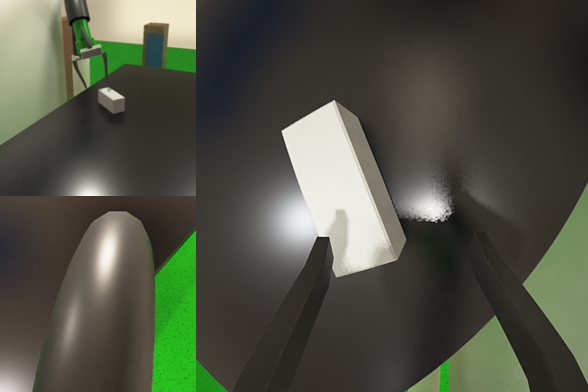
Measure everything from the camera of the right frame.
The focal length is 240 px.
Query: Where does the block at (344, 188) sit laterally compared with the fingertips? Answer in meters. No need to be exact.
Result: 0.03 meters to the left to line up with the block at (344, 188).
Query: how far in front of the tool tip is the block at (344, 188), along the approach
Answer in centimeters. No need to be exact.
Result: About 4 centimeters.
